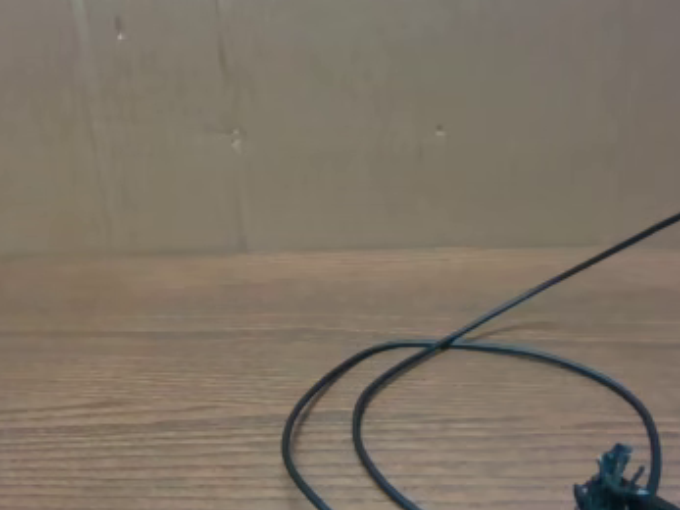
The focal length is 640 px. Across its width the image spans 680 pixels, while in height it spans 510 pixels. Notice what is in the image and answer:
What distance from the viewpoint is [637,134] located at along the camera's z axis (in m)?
0.58

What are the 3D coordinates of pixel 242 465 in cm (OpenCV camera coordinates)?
(-5.8, 12.5, 36.9)

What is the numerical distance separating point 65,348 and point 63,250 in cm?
21.8

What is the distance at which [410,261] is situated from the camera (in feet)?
2.02

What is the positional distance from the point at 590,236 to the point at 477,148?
138mm

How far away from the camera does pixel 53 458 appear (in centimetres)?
38.0

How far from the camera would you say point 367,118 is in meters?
0.60

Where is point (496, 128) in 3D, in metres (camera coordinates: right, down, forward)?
(0.139, -0.113, 0.592)

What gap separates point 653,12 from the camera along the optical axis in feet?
1.79

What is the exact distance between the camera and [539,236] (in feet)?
2.06

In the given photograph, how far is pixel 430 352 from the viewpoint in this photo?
47.0cm

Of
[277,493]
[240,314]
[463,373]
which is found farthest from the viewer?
[240,314]

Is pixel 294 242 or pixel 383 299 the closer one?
pixel 383 299

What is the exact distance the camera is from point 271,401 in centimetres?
42.6

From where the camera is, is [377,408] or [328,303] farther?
[328,303]

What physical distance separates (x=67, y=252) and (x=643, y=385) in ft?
1.86

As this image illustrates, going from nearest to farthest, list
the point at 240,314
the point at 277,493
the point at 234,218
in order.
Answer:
the point at 277,493 → the point at 240,314 → the point at 234,218

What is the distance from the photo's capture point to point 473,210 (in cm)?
62.4

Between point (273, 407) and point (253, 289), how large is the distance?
17.9cm

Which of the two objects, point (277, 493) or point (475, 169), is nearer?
point (277, 493)

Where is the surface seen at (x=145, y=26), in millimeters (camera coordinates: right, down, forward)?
(-182, -214, 584)

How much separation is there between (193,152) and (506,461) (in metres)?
0.42

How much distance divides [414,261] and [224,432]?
0.919ft
